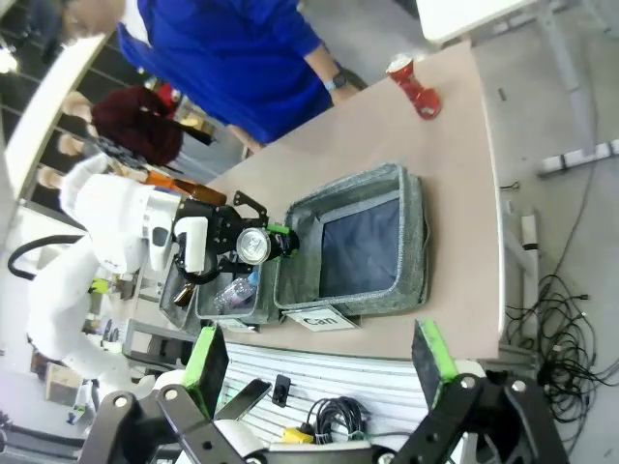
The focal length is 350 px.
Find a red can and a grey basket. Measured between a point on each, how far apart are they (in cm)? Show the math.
Red can: at (424, 97), depth: about 56.8 cm
Grey basket: at (351, 195), depth: about 64.7 cm
Difference in the image plane: about 21.3 cm
Depth difference = 64.7 - 56.8 = 7.9 cm
Distance = sqrt(difference in the image plane^2 + depth difference^2) = sqrt(21.3^2 + 7.9^2) = 22.7 cm
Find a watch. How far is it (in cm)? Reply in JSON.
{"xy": [338, 81], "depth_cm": 86.5}
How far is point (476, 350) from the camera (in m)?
0.42
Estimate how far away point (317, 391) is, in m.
0.78
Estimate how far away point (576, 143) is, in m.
1.13
